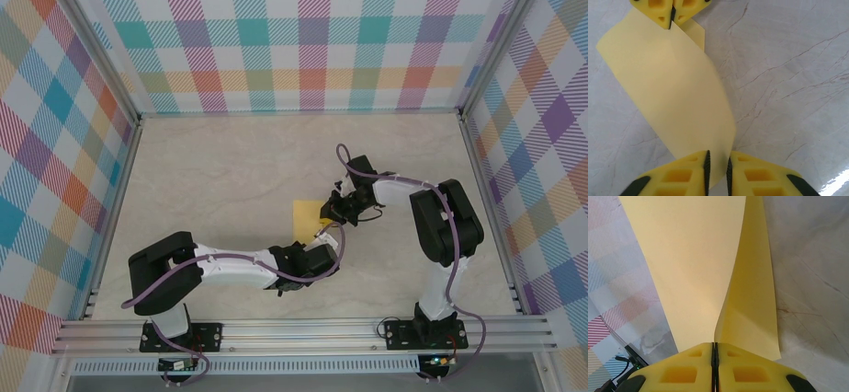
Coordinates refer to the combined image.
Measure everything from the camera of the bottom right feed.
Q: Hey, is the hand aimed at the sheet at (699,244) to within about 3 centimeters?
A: no
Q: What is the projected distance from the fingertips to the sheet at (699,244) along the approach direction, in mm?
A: 24
